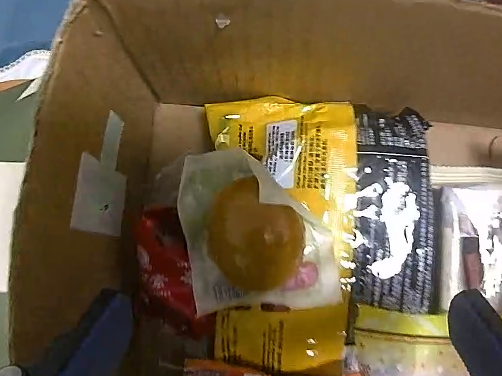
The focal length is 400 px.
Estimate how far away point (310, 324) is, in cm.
15.8
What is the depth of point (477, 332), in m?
0.09
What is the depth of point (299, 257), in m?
0.15
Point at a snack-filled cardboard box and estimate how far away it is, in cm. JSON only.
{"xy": [415, 42], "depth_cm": 13.7}
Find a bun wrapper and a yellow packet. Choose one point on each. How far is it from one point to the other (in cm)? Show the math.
Bun wrapper: pixel (253, 237), depth ≈ 14.3 cm
Yellow packet: pixel (279, 152), depth ≈ 16.5 cm
Difference across the image ≈ 3.3 cm
Depth difference = 16.5 - 14.3 = 2.2 cm
Total distance = sqrt(difference across the image^2 + depth difference^2) = sqrt(3.3^2 + 2.2^2) = 4.0 cm
